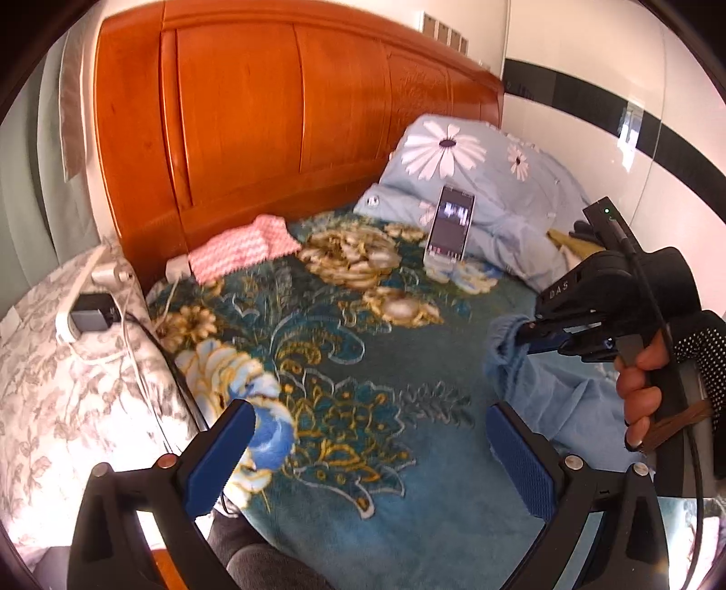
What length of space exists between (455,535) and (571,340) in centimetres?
20.8

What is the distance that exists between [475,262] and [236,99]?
59.0 cm

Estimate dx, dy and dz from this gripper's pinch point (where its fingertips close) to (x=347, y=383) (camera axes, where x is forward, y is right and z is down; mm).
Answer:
(196, -25, 43)

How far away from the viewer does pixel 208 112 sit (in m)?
0.32

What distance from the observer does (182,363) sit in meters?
0.30

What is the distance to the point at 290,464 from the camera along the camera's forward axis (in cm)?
24.1

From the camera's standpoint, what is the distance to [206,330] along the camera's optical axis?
1.127 feet

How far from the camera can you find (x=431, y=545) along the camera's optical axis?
0.19 meters

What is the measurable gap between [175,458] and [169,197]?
0.49 metres

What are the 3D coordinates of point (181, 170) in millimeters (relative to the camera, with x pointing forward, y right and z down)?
(351, -327, -258)

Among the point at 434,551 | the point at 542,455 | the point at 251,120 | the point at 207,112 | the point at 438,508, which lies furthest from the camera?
the point at 251,120

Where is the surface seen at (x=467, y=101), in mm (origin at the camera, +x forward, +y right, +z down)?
(789, 387, -850)

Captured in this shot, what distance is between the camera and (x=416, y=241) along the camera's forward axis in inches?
23.37

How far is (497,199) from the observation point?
1.781 feet

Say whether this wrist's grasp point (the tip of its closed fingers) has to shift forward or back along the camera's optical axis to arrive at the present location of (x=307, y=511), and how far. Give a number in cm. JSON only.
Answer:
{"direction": "forward", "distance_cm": 7.7}

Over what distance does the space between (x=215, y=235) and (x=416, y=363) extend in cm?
45.3

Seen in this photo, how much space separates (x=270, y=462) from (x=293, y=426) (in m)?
0.05

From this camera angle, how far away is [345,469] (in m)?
0.25

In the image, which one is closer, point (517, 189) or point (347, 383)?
point (347, 383)

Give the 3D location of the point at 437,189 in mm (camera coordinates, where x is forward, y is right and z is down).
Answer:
(573, 159, -296)

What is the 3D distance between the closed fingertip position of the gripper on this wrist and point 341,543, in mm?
179

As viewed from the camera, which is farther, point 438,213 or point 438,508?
point 438,213

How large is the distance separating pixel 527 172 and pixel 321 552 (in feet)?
3.43

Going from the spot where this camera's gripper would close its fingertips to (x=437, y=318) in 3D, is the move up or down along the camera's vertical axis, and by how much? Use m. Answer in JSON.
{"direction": "up", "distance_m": 0.035}

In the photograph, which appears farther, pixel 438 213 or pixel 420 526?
pixel 438 213

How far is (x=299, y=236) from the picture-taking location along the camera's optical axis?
1.847 feet

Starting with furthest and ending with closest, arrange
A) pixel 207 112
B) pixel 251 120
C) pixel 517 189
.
pixel 517 189, pixel 251 120, pixel 207 112
